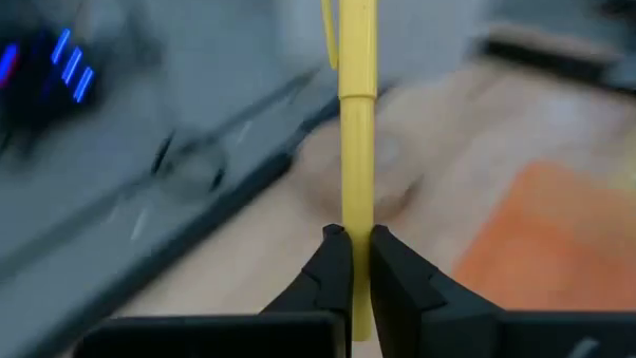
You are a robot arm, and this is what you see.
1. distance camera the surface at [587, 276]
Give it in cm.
Around 31.5 cm.
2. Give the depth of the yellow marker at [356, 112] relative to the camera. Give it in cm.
Around 9.5 cm.
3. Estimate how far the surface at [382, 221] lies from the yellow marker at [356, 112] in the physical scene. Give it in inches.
Around 11.3 in.
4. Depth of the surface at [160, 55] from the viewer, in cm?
Around 178.9 cm.
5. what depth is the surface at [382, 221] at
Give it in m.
Around 0.369 m.
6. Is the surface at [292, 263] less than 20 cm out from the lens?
No.
